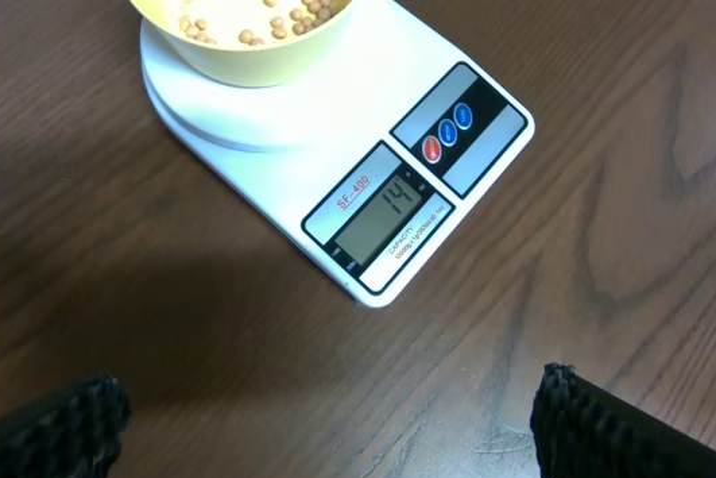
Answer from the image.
How far forward must the end effector still travel before its fingertips draw even with the bowl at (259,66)? Roughly is fine.

Roughly 15 cm.

Needed: the hand-frame displacement taking the fingertips to the scale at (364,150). Roughly is fine.

Right: 2 cm; up: 1 cm; forward: 17 cm.

State the up/down offset of the bowl from the gripper's pointing line in the end effector's frame. Roughly is fine.

Up: 6 cm.

